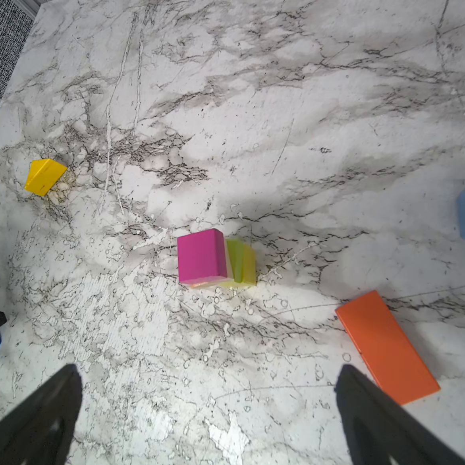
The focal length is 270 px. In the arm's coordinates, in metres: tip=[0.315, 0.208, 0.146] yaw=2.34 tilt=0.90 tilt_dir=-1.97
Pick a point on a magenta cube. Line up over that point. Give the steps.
Magenta cube: at (200, 255)
Going straight down, the gripper lands at: (281, 351)
Gap right in the picture ≈ -0.032 m
Gap up in the picture ≈ 0.059 m
Picture right, in the arm's axes = (cos(yaw), sin(yaw)) = (cos(2.34), sin(2.34)) = (-0.696, 0.718)
Picture up, in the arm's axes = (-sin(yaw), cos(yaw)) = (-0.718, -0.696)
Move = gap right × picture right + gap up × picture up = -0.032 × (-0.696, 0.718) + 0.059 × (-0.718, -0.696) = (-0.020, -0.064) m
Target = tip + move = (0.315, 0.208) + (-0.020, -0.064) = (0.295, 0.144) m
Distance to move = √((-0.020)² + (-0.064)²) = 0.067 m
Lined up already (within 0.02 m)? 0.067 ≥ 0.02, so no
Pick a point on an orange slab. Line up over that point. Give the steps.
Orange slab: at (386, 346)
Going straight down, the gripper lands at: (281, 351)
Gap right in the picture ≈ 0.069 m
Gap up in the picture ≈ 0.005 m
Picture right, in the arm's axes = (cos(yaw), sin(yaw)) = (cos(2.34), sin(2.34)) = (-0.696, 0.718)
Picture up, in the arm's axes = (-sin(yaw), cos(yaw)) = (-0.718, -0.696)
Move = gap right × picture right + gap up × picture up = 0.069 × (-0.696, 0.718) + 0.005 × (-0.718, -0.696) = (-0.052, 0.046) m
Target = tip + move = (0.315, 0.208) + (-0.052, 0.046) = (0.263, 0.254) m
Distance to move = √((-0.052)² + 0.046²) = 0.069 m
Lined up already (within 0.02 m)? 0.069 ≥ 0.02, so no
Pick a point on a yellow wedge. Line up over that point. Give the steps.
Yellow wedge: at (43, 177)
Going straight down, the gripper lands at: (281, 351)
Gap right in the picture ≈ -0.311 m
Gap up in the picture ≈ 0.208 m
Picture right, in the arm's axes = (cos(yaw), sin(yaw)) = (cos(2.34), sin(2.34)) = (-0.696, 0.718)
Picture up, in the arm's axes = (-sin(yaw), cos(yaw)) = (-0.718, -0.696)
Move = gap right × picture right + gap up × picture up = -0.311 × (-0.696, 0.718) + 0.208 × (-0.718, -0.696) = (0.067, -0.368) m
Target = tip + move = (0.315, 0.208) + (0.067, -0.368) = (0.382, -0.160) m
Distance to move = √(0.067² + (-0.368)²) = 0.374 m
Lined up already (within 0.02 m)? 0.374 ≥ 0.02, so no
